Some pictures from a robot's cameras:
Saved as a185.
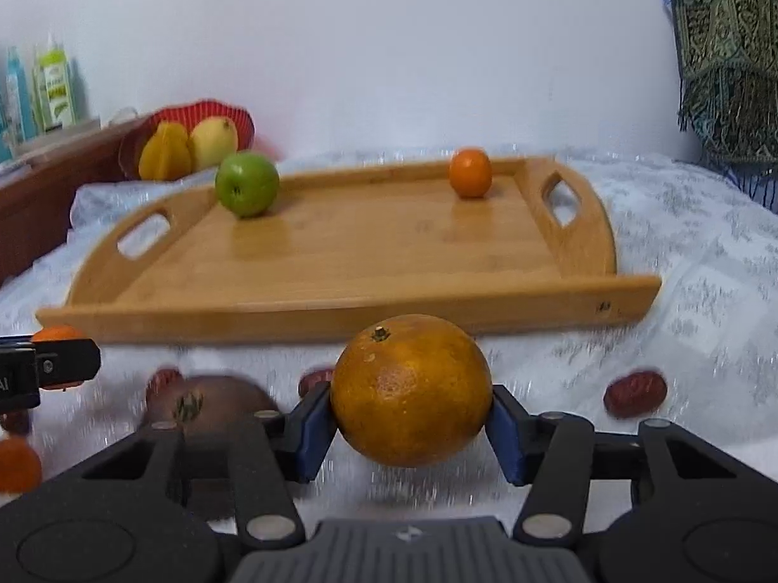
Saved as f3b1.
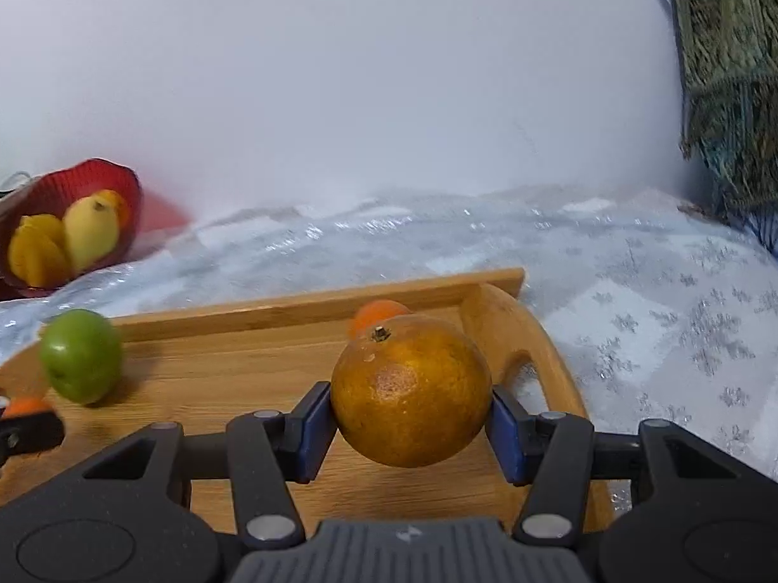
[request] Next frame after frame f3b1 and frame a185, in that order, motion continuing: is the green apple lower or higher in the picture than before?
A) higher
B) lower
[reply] A) higher
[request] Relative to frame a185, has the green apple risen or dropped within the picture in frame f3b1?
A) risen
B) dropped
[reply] B) dropped
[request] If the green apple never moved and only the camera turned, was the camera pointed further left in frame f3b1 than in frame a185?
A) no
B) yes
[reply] A) no
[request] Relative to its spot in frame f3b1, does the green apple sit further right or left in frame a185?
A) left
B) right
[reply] B) right
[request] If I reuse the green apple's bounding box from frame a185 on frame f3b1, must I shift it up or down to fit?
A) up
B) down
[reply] B) down
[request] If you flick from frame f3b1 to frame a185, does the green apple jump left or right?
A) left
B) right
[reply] B) right
